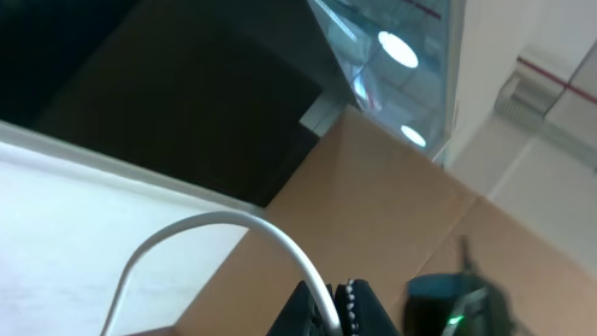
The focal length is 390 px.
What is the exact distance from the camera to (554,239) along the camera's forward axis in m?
3.209

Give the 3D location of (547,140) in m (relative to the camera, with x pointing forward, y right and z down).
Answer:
(3.371, 2.275, -0.253)

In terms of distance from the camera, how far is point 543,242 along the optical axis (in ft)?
2.783

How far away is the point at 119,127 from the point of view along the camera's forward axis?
67.3 cm

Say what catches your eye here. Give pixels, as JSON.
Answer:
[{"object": "white cable", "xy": [201, 220]}]

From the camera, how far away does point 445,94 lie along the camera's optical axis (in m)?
2.001

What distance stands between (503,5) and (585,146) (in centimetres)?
225.0

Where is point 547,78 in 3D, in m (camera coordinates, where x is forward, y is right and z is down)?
(3.136, 2.123, -0.761)

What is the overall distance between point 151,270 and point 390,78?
5.131 ft

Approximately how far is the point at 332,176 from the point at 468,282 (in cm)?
75.6

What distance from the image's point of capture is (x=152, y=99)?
0.693 m

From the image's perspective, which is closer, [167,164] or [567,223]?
[167,164]

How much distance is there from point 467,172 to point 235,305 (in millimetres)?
3049

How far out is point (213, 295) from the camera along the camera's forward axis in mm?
1071

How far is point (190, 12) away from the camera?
0.645 meters

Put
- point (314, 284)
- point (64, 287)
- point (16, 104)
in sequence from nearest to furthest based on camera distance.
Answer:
point (314, 284), point (16, 104), point (64, 287)

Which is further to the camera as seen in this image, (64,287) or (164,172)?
(164,172)

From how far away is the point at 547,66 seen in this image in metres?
2.967
